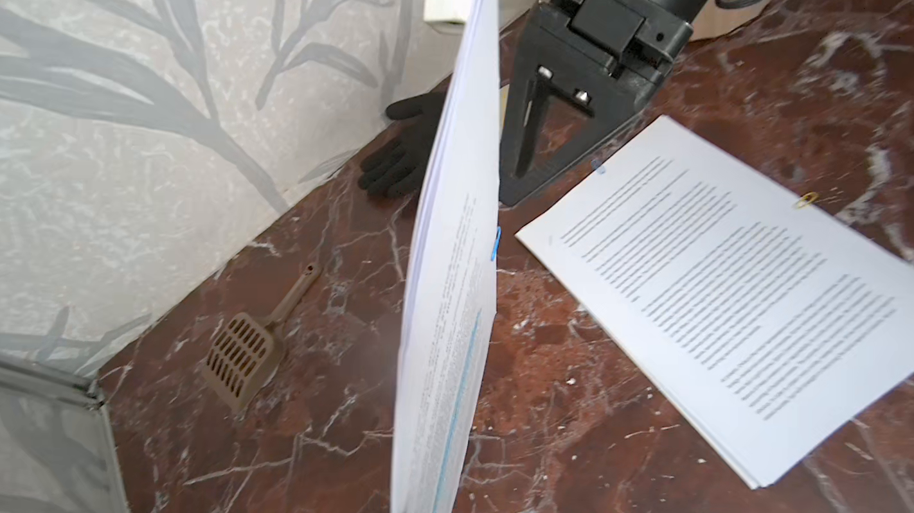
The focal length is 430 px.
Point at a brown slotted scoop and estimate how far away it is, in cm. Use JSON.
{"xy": [244, 356], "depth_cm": 52.3}
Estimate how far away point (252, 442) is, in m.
0.496
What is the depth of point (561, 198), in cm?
49.1
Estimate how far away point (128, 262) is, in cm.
57.3
